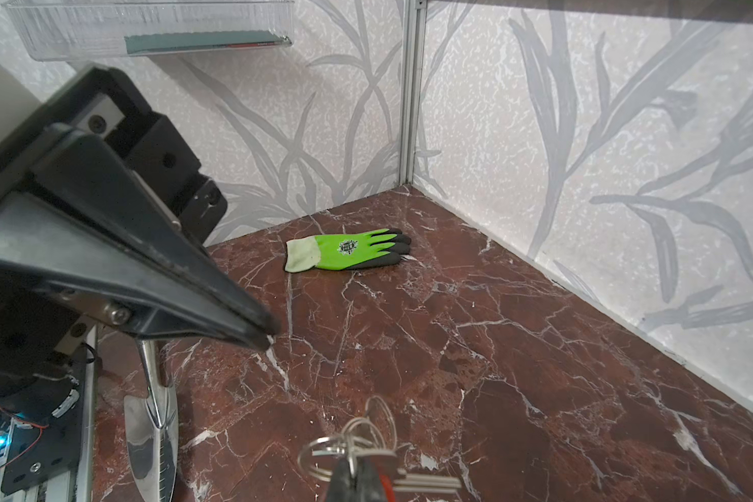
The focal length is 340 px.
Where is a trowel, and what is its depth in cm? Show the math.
Location: (150, 413)
Endpoints: (125, 430), (178, 428)
Apparent size = √((178 − 125)² + (430 − 428)²) = 53 px
Real size ≈ 6.4 cm
Distance = focal length × real size / apparent size = 340 × 6.4 / 53 = 41.1 cm
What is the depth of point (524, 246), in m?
0.665
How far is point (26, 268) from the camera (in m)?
0.091
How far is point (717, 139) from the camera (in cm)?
39.8
